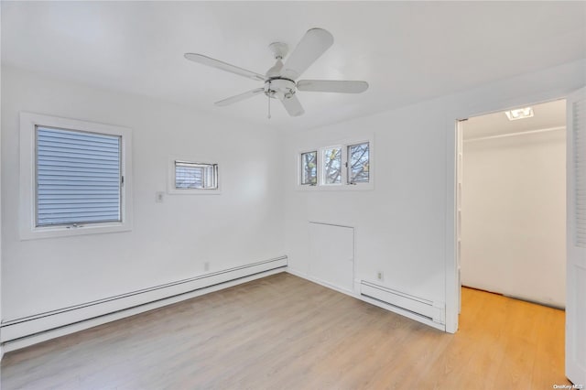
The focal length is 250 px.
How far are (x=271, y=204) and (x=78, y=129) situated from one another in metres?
2.62

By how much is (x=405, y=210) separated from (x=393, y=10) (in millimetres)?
2025

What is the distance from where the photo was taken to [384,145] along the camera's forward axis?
303 centimetres

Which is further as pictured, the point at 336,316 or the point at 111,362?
the point at 336,316

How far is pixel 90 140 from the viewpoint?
98.8 inches

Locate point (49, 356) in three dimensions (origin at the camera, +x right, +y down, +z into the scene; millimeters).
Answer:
(-2023, 1345, 2043)

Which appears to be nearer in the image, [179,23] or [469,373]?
[179,23]

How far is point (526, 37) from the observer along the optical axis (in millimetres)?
1585

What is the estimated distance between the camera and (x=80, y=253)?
242 centimetres

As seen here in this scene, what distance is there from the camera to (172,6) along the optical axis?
53.9 inches

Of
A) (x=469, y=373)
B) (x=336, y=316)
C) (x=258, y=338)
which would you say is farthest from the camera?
(x=336, y=316)

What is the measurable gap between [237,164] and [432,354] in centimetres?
317

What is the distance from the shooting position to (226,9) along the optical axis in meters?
1.38

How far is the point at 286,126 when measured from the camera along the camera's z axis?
392 cm

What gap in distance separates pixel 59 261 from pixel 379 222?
338cm

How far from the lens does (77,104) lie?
240 cm

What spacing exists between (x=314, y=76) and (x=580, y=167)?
2.07m

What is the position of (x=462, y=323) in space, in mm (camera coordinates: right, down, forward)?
(1790, 1356, 2588)

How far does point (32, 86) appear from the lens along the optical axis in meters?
2.18

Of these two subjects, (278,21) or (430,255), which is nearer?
(278,21)

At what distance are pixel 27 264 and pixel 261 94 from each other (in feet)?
8.73

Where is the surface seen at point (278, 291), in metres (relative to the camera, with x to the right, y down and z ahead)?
(-0.20, 1.35, 3.43)

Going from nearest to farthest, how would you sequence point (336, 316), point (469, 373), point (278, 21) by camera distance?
point (278, 21) → point (469, 373) → point (336, 316)
